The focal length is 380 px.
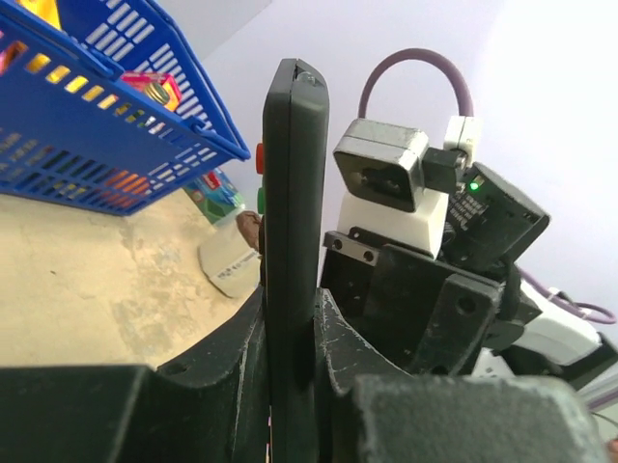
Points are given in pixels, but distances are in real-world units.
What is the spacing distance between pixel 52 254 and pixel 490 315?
440mm

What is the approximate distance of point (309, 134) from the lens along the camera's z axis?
0.077 m

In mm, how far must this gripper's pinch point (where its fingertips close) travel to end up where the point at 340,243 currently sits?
77

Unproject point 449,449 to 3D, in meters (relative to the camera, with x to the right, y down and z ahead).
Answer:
(0.011, 0.017, 0.029)

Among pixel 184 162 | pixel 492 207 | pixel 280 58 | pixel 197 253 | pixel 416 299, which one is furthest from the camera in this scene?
pixel 280 58

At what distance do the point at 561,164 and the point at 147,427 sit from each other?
2.725 ft

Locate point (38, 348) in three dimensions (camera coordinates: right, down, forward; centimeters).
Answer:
(-25.3, 10.4, 33.9)

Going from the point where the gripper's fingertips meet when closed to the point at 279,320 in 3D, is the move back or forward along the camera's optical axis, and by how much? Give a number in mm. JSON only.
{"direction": "back", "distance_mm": 48}

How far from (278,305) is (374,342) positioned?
12.1 centimetres

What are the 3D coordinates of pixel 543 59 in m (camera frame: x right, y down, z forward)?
(0.427, -0.329, 0.697)

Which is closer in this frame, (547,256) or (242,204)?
(547,256)

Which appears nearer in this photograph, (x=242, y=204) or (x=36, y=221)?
(x=36, y=221)

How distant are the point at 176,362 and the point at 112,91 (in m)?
0.327

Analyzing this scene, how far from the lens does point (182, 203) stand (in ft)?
2.425

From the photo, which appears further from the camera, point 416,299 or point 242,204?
point 242,204

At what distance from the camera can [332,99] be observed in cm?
79.5

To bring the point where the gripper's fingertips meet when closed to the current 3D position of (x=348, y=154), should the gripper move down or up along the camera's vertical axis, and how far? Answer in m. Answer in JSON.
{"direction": "up", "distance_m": 0.063}

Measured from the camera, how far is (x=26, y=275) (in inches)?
14.55

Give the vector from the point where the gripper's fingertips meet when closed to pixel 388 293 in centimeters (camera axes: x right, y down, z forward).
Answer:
(4.7, 0.7, 4.9)

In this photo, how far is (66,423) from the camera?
0.030 m

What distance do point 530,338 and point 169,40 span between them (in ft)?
2.117

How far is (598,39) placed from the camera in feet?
2.210

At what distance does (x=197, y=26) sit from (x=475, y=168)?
28.49 inches

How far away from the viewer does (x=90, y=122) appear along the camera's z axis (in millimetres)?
355

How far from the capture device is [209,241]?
0.686 meters

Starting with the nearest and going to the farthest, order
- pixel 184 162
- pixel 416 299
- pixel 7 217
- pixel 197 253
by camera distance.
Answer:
pixel 416 299, pixel 7 217, pixel 184 162, pixel 197 253

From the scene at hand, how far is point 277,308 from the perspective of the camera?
0.324 feet
